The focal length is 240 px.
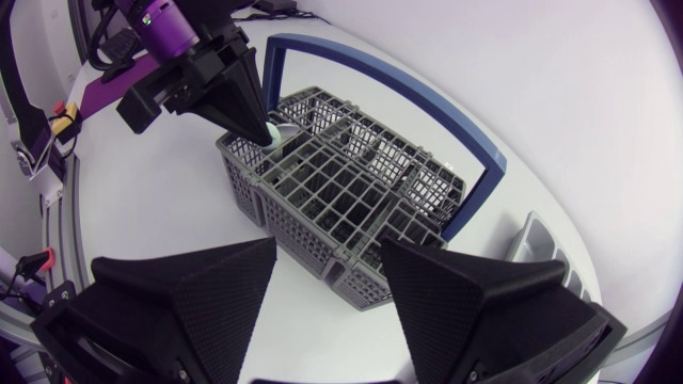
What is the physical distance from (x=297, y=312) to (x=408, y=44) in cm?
73.6

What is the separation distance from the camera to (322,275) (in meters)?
0.24

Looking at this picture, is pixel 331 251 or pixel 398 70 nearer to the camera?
pixel 398 70

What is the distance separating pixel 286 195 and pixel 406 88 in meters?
0.12

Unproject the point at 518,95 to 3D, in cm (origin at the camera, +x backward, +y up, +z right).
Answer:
(-45.0, 21.2, 46.8)

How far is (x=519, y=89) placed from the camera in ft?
1.44

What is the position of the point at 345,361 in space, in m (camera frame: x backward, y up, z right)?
(-0.213, -0.200, 0.015)

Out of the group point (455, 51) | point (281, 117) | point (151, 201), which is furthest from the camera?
point (455, 51)

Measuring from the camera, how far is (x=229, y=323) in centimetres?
6.4

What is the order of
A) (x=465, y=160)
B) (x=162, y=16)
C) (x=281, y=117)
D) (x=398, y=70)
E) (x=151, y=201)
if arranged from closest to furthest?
(x=162, y=16) < (x=398, y=70) < (x=281, y=117) < (x=151, y=201) < (x=465, y=160)

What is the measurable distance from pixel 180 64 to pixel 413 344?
176 mm

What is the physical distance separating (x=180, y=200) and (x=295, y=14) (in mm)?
874

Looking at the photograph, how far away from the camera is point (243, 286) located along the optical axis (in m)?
0.07

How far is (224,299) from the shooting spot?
2.40 inches

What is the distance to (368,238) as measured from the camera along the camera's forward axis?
18.0cm

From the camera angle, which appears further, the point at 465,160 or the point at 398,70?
the point at 465,160

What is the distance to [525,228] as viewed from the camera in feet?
0.96

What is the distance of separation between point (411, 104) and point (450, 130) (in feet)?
1.43

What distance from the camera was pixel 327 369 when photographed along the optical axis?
20.4 centimetres

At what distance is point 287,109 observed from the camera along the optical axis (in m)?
0.25

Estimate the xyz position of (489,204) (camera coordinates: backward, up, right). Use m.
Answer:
(-0.383, -0.046, 0.294)

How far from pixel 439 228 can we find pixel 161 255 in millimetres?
317

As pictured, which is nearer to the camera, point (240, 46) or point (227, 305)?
point (227, 305)
